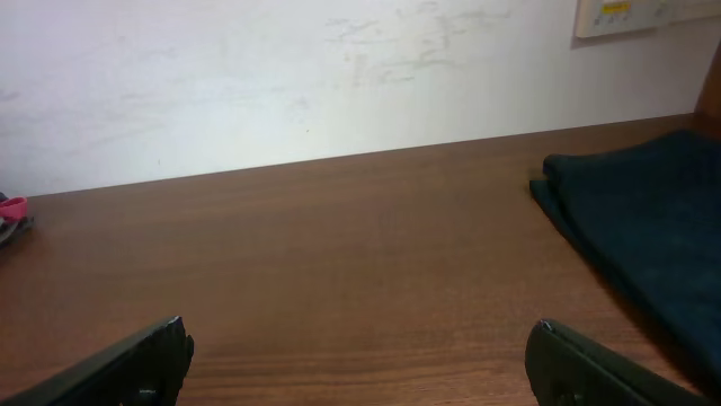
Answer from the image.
1. How much farther forward along the tool axis is the navy cloth at column 629, row 201 than the fingertips?
approx. 0.279 m
2. For alignment with the navy cloth at column 629, row 201, is a rightward move of the end effector required? True or false?
true
